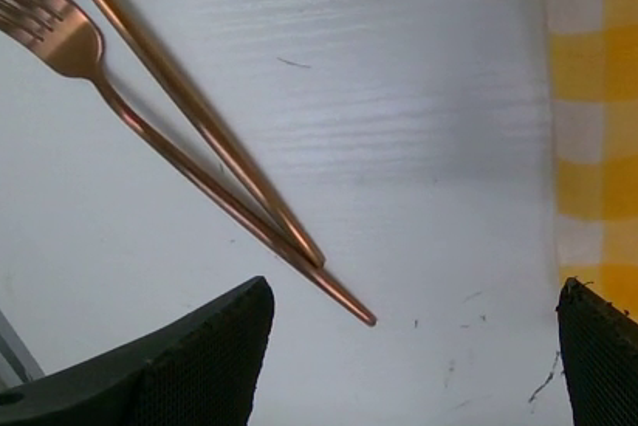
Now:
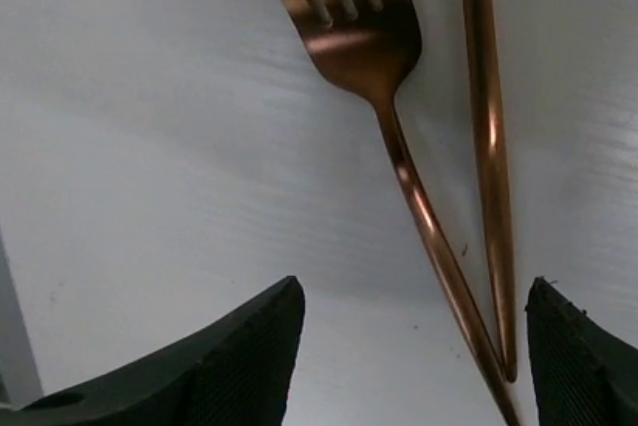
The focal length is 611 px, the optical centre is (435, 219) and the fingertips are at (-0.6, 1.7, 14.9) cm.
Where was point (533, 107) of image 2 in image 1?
[187, 48]
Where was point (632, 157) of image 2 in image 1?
[270, 58]
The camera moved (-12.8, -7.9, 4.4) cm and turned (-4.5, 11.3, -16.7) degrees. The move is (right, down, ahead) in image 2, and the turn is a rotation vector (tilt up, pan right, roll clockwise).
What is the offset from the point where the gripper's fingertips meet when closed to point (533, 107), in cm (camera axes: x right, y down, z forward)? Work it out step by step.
In image 1: (187, 48)
Lens distortion: small
Without the rotation = (187, 48) rotated by (4.5, -11.3, 16.7) degrees = (102, -117)
Shift in x = 102 - 533 = -431 px
Pixels from centre = 102 - 435 = -333 px
Depth = (focal length × move right - pixels from centre × move ahead) / shift = (611 × (-12.8) - (-333) × 4.4) / (-431) = (-7820.8 - (-1465.2)) / (-431) = -6355.6 / (-431) = 14.7 cm
Right of the camera = (x - centre x) × depth / focal length = (533 - 435) × 14.7 / 611 = 2.4 cm
Down from the camera = (y - centre y) × depth / focal length = (107 - 219) × 14.7 / 611 = -2.7 cm
From the fingertips = (right, down, depth) - fingertips = (2.4, -2.7, 14.7) - (-0.6, 1.7, 14.9) = (3.0, -4.4, -0.2) cm
Is that point where the fingertips would close? no
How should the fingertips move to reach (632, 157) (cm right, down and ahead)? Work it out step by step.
In image 1: (270, 58)
Lens distortion: small
Without the rotation = (270, 58) rotated by (4.5, -11.3, 16.7) degrees = (195, -71)
Shift in x = 195 - 632 = -437 px
Pixels from centre = 195 - 435 = -240 px
Depth = (focal length × move right - pixels from centre × move ahead) / shift = (611 × (-12.8) - (-240) × 4.4) / (-437) = (-7820.8 - (-1056)) / (-437) = -6764.8 / (-437) = 15.5 cm
Right of the camera = (x - centre x) × depth / focal length = (632 - 435) × 15.5 / 611 = 5.0 cm
Down from the camera = (y - centre y) × depth / focal length = (157 - 219) × 15.5 / 611 = -1.6 cm
From the fingertips = (right, down, depth) - fingertips = (5.0, -1.6, 15.5) - (-0.6, 1.7, 14.9) = (5.6, -3.3, 0.6) cm
Is that point where the fingertips would close? no
